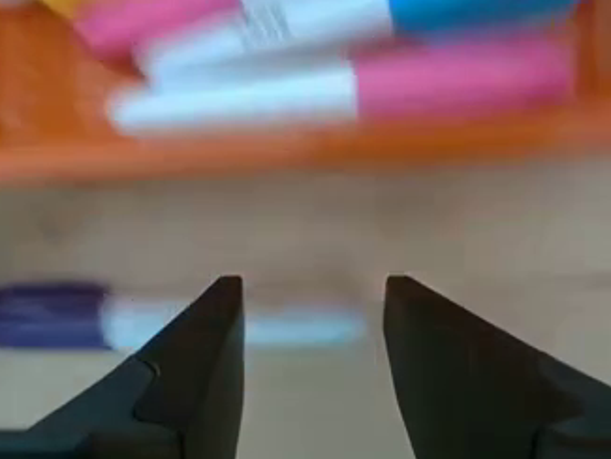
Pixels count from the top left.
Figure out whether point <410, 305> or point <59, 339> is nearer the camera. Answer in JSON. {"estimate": "point <410, 305>"}
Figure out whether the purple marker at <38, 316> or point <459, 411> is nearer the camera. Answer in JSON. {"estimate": "point <459, 411>"}
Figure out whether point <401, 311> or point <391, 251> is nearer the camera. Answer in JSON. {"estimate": "point <401, 311>"}
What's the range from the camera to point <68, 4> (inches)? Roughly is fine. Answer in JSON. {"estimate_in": 5}
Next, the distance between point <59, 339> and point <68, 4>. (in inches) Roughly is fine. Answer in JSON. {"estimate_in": 3}
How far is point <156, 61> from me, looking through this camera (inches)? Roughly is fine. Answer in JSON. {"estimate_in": 5}
